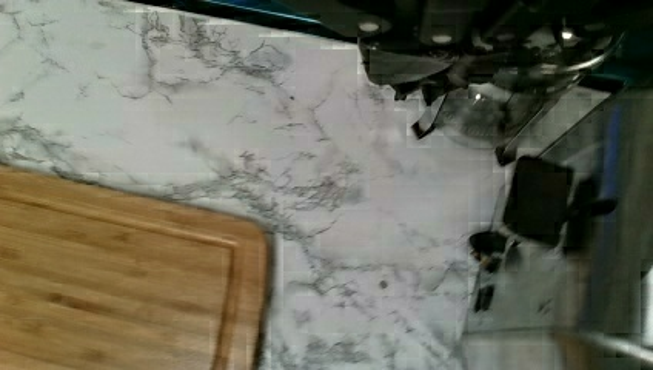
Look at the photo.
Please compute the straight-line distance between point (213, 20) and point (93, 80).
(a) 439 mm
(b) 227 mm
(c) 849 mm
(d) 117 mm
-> (d)
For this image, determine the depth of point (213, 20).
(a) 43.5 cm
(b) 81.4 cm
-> (a)
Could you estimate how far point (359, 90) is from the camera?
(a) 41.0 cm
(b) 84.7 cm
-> (a)
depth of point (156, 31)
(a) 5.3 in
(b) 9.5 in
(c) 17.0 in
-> (c)
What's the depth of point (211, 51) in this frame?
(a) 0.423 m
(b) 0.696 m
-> (a)
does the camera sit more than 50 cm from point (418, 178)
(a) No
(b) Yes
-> (a)
